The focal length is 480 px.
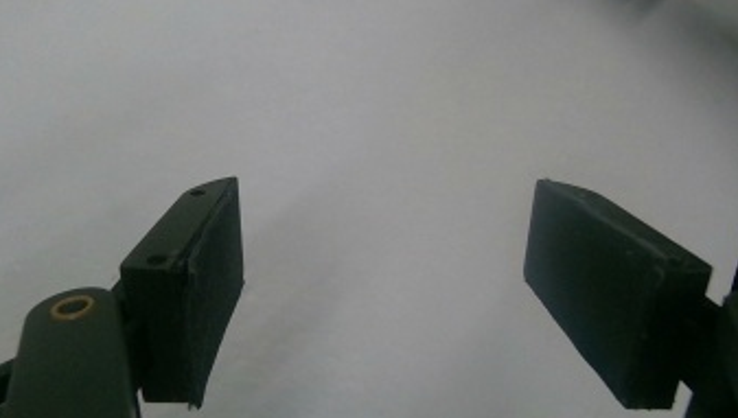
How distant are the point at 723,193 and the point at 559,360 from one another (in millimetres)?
158

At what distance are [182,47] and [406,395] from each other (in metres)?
0.167

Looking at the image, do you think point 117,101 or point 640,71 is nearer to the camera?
point 117,101

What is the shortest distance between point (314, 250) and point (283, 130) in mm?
55

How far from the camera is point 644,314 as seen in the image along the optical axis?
7.8 cm

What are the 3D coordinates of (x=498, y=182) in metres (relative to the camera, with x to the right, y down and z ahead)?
(0.058, -0.012, 0.220)

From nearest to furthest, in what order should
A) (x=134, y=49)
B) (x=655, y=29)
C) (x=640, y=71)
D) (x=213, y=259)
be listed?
(x=213, y=259), (x=134, y=49), (x=640, y=71), (x=655, y=29)

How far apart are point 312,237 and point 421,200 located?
0.052 metres

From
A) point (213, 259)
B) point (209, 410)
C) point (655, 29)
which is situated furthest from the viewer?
point (655, 29)

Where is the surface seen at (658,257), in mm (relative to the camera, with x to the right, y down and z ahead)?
(45, 7, 77)

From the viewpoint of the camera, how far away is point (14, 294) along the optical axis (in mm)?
136

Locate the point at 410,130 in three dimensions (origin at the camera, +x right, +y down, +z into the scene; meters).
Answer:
(0.018, -0.036, 0.218)

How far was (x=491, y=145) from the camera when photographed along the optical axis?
23.0 centimetres

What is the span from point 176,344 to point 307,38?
186mm

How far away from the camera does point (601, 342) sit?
88 mm

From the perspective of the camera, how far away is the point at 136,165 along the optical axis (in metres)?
0.168

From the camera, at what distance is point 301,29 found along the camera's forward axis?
0.747 feet

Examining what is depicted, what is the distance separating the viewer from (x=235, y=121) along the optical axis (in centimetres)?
19.0

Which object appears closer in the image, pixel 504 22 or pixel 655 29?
pixel 504 22

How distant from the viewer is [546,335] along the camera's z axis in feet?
0.619

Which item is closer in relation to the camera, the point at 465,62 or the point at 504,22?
the point at 465,62

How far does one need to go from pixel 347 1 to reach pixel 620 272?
0.693ft

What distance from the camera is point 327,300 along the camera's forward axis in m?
0.167
